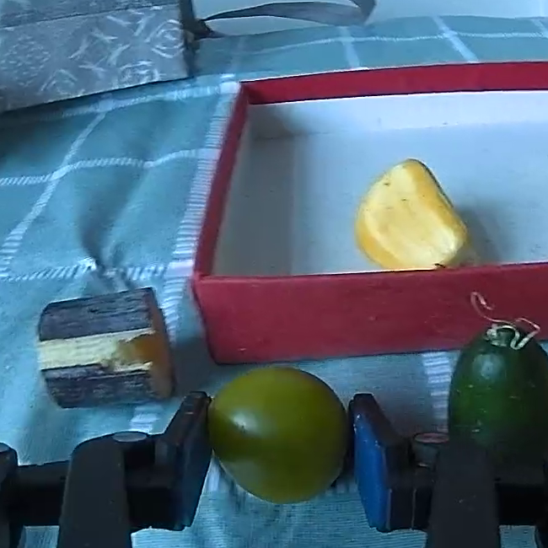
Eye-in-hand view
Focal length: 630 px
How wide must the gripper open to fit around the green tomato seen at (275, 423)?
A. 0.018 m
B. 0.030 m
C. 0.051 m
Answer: B. 0.030 m
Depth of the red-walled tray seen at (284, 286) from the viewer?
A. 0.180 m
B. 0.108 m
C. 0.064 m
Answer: A. 0.180 m
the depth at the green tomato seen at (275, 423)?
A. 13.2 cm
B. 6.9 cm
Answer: A. 13.2 cm
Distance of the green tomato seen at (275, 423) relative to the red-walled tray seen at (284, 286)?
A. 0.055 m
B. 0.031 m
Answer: A. 0.055 m
